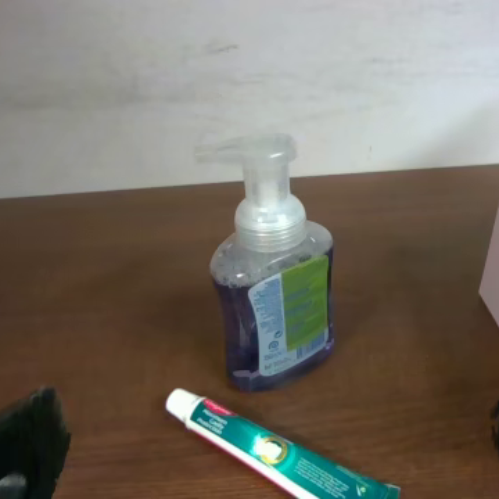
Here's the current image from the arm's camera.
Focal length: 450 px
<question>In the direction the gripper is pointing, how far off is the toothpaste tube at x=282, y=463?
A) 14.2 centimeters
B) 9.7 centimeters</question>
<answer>B</answer>
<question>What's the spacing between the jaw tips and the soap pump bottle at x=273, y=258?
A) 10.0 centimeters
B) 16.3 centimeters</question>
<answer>B</answer>
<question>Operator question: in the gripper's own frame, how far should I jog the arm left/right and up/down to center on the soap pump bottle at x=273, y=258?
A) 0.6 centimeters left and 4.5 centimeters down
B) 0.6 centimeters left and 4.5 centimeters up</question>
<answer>A</answer>
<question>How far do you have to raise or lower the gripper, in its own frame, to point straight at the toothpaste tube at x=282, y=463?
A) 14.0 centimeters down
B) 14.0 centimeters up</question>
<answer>A</answer>
